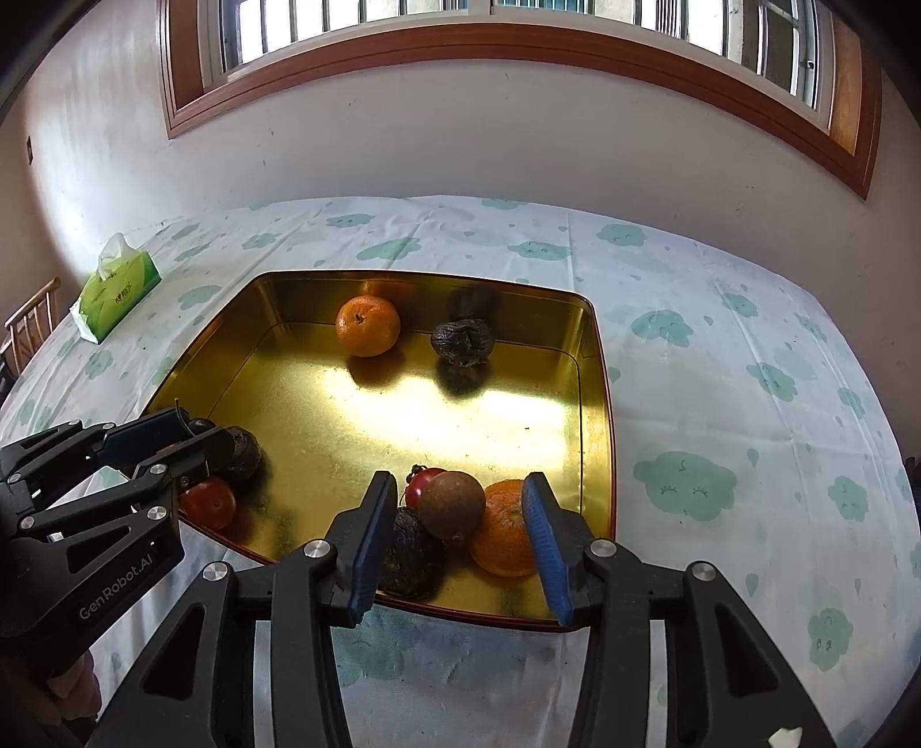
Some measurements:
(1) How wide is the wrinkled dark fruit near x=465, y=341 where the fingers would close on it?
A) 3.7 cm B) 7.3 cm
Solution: A
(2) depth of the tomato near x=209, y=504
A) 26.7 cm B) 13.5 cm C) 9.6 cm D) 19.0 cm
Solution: B
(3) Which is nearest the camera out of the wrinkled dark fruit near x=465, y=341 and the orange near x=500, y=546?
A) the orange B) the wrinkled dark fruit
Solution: A
